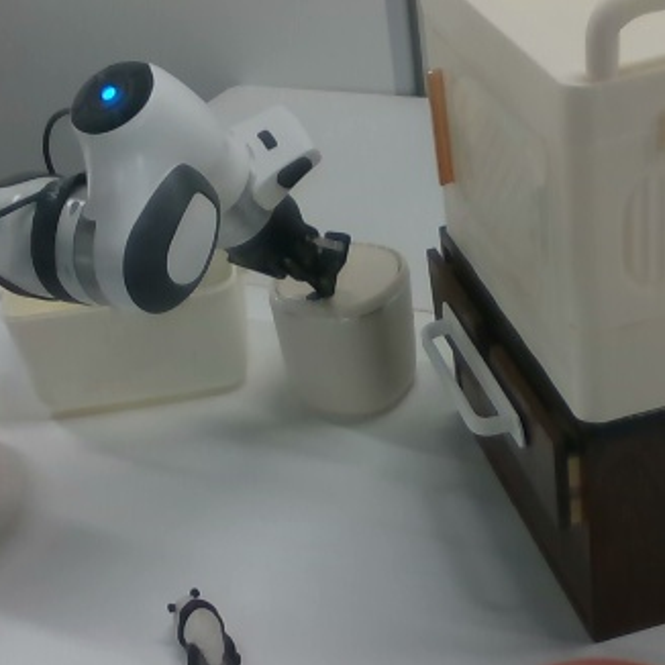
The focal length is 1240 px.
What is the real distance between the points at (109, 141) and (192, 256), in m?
0.103
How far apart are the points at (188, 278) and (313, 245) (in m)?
0.189
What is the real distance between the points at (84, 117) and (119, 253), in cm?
10.2
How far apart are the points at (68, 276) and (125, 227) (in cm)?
6.6
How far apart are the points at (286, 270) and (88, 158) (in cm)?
28.1
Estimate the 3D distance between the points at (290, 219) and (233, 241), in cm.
6.3
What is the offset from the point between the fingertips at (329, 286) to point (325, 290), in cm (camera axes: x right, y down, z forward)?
-0.3, 0.5, -1.7
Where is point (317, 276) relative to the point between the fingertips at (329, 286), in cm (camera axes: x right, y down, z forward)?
-1.0, -0.6, -5.2
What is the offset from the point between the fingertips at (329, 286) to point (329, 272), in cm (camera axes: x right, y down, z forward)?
0.3, -0.8, -7.2
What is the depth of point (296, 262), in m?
1.110
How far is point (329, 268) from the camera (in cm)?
112.1
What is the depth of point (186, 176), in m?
0.915
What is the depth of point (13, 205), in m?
0.935
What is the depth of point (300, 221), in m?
1.078
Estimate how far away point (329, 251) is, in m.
1.103
